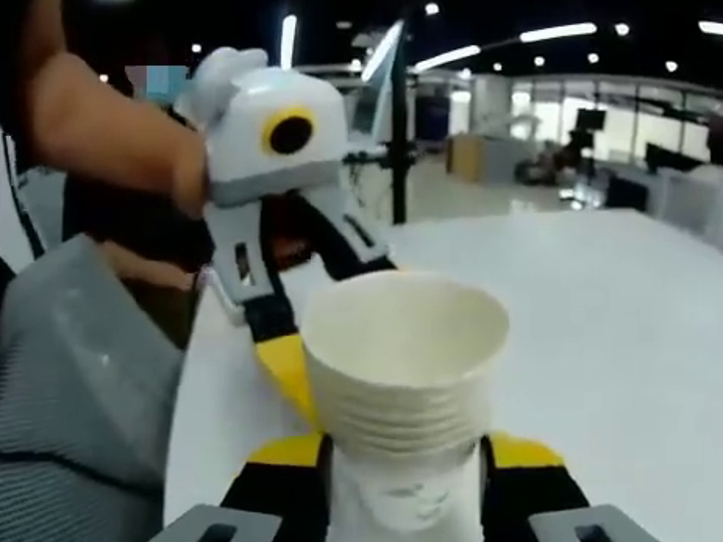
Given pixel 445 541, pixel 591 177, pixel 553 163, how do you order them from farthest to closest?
pixel 553 163 → pixel 591 177 → pixel 445 541

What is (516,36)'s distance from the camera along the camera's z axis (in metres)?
3.70

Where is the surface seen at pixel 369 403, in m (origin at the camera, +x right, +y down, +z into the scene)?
(0.002, 0.035, 0.083)

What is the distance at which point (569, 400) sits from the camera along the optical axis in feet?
0.72

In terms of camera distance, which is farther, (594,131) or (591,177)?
(591,177)

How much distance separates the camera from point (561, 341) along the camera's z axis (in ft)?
0.96

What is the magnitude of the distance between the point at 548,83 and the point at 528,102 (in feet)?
1.92

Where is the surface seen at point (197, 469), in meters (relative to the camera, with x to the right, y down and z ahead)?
(-0.124, 0.139, 0.187)

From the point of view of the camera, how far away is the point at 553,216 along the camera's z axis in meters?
0.71

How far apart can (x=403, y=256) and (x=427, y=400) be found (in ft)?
1.41

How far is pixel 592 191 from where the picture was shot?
13.490 feet

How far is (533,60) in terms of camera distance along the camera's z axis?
470.4 cm

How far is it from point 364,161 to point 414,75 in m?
6.16

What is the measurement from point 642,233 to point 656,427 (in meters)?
0.69

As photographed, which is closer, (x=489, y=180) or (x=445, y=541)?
(x=445, y=541)

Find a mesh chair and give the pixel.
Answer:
[27,411]

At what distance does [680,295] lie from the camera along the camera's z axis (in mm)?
345

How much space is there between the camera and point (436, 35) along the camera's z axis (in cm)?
447.3
